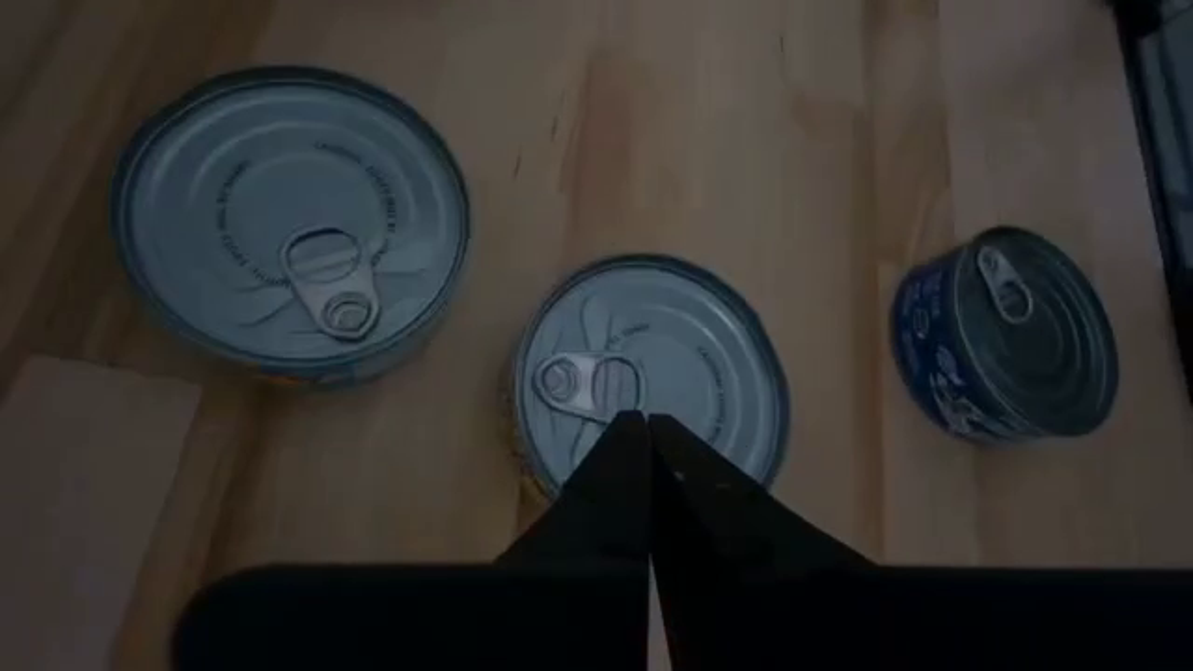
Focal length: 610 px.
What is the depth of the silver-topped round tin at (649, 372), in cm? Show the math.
Real size ≈ 8.2 cm
Edges: (511, 380), (779, 366)
Size in the image = √((779 − 511)² + (380 − 366)²) = 268 px
Depth = focal length × real size ÷ size in the image = 610 × 8.2 ÷ 268 = 18.7 cm
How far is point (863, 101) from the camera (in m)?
0.284
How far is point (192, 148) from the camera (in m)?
0.149
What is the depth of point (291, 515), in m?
0.162
